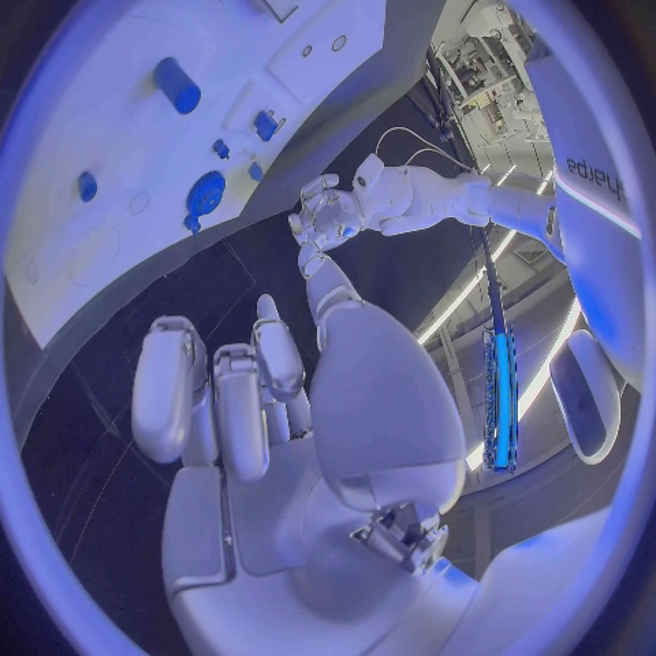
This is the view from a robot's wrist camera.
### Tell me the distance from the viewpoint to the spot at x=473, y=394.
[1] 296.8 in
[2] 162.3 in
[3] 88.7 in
[3]

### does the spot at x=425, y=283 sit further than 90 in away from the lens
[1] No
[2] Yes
[1]

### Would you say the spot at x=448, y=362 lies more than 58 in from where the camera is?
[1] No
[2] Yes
[2]

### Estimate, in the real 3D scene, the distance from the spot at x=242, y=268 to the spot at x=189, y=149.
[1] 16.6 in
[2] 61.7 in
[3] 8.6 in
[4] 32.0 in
[4]

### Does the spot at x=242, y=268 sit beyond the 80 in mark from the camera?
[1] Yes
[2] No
[2]

